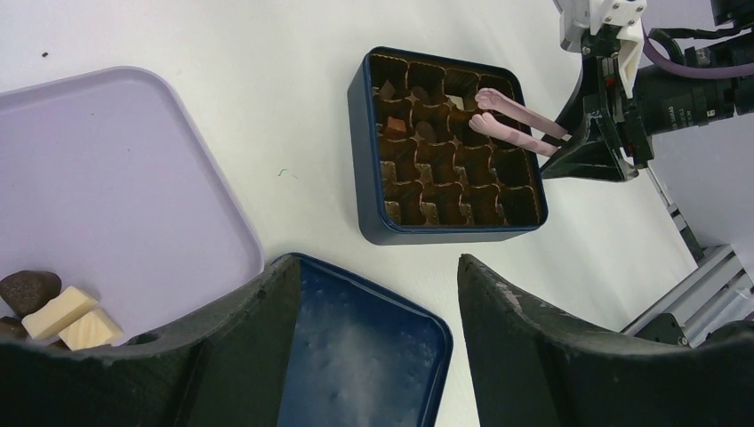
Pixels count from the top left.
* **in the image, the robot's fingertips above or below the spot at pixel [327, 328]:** Above.
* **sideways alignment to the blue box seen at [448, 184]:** Right 6.6 cm.
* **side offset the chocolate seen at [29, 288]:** Left 23.3 cm.
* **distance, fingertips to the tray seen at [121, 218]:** 25.0 cm.
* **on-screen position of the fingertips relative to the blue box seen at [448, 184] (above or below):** Below.
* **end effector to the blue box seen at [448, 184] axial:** 17.7 cm.
